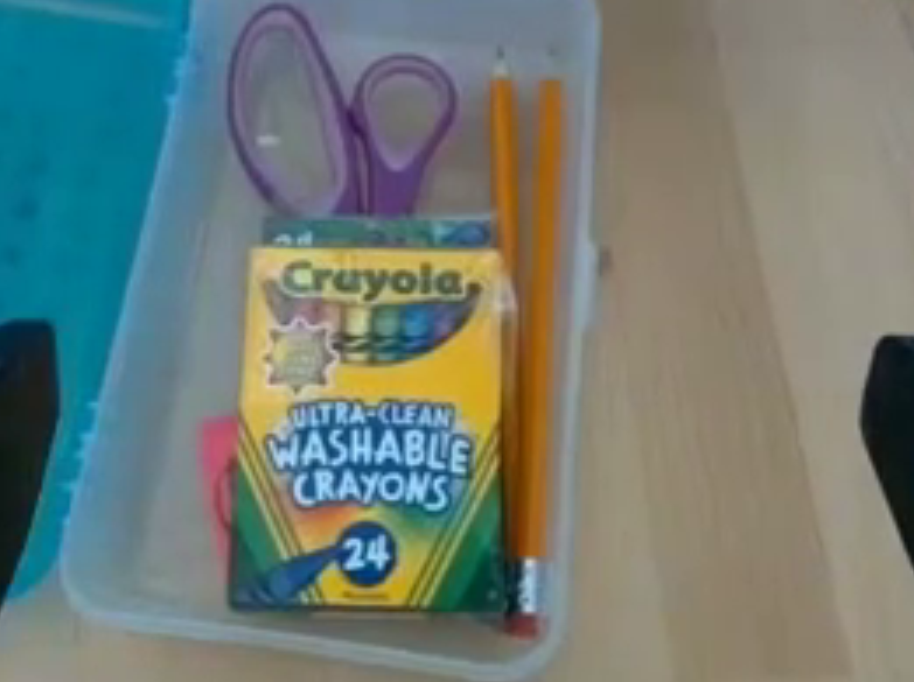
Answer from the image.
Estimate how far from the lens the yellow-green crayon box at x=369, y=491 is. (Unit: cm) 29.2 cm, roughly.
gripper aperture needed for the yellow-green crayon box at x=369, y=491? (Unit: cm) My estimate is 6.9 cm.
